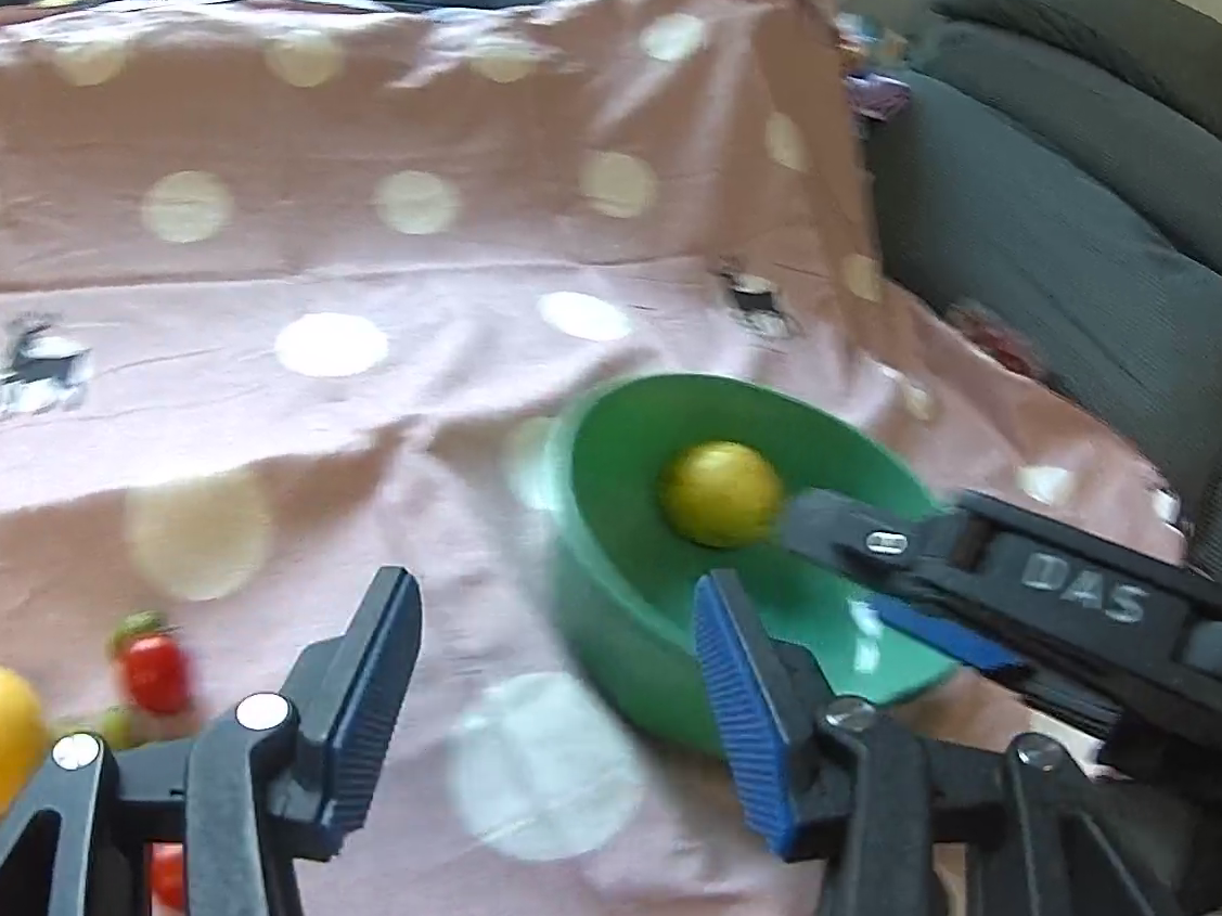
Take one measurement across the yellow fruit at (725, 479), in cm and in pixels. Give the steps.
True span ~ 5.3 cm
Opposite edges: (704, 544), (737, 443)
Span in pixels = sqrt((737 - 704)**2 + (544 - 443)**2) = 106 px
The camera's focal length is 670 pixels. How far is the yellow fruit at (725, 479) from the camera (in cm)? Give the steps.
Distance = focal length * true span / span in pixels = 670 * 5.3 / 106 = 33.5 cm
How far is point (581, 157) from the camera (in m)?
0.616
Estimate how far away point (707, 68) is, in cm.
61.5
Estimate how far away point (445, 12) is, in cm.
63.5
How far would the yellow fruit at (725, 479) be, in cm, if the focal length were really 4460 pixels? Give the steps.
Distance = focal length * true span / span in pixels = 4460 * 5.3 / 106 = 223.0 cm
